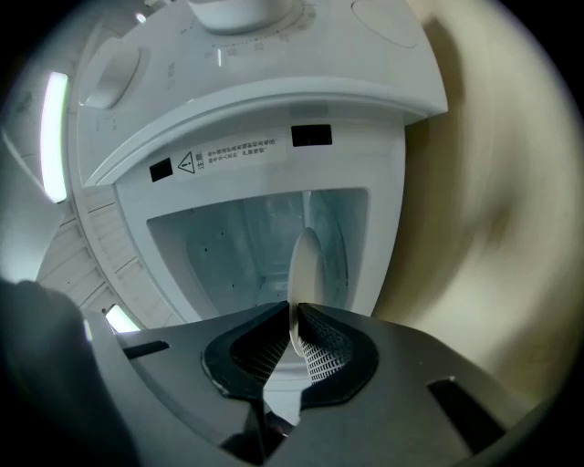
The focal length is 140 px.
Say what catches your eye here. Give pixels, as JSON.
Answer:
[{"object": "plate", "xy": [304, 269]}]

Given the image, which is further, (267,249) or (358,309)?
(267,249)

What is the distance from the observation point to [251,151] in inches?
2.94

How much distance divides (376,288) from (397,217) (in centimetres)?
7.9

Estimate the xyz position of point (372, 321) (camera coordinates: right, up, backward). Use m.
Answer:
(0.048, -0.053, -0.068)

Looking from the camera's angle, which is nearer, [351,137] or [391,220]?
[351,137]

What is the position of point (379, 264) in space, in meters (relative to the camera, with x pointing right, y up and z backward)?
(0.082, -0.030, -0.117)

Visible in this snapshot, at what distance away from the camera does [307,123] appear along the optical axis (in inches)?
2.74

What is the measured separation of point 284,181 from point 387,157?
0.248ft

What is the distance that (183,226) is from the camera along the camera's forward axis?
0.134m

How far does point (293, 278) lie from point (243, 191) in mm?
77

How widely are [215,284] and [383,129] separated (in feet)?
0.845

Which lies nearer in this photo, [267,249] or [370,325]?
[370,325]

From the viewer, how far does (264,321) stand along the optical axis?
2.88 inches

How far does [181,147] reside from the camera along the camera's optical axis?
0.218 ft

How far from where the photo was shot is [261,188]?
0.085 meters

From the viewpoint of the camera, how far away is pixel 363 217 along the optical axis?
0.337ft

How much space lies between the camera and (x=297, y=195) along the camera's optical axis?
34.0 centimetres
